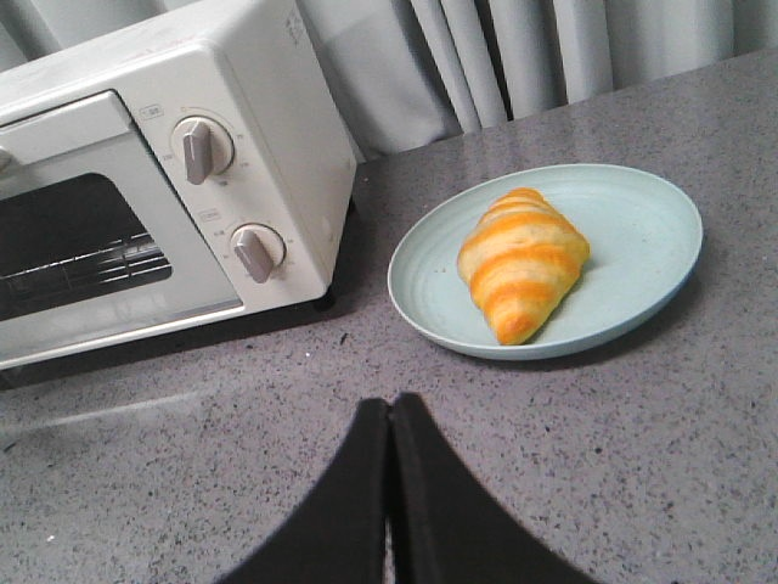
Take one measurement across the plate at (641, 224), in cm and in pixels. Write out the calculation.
Actual size ≈ 19.1 cm
Edge pixels: (391, 296), (701, 228)
Size in pixels = sqrt((701 - 391)^2 + (296 - 228)^2) = 317 px
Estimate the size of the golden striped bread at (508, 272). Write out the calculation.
Actual size ≈ 7.5 cm
Edge pixels: (477, 305), (562, 217)
Size in pixels = sqrt((562 - 477)^2 + (305 - 217)^2) = 122 px
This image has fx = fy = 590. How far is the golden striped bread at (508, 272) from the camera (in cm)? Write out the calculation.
Distance = focal length * actual size / size in pixels = 590 * 7.5 / 122 = 36.3 cm
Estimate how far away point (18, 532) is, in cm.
36.4
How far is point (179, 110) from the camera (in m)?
0.344
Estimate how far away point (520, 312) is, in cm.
34.0
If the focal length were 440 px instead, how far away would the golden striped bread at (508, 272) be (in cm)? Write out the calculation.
Distance = focal length * actual size / size in pixels = 440 * 7.5 / 122 = 27.0 cm
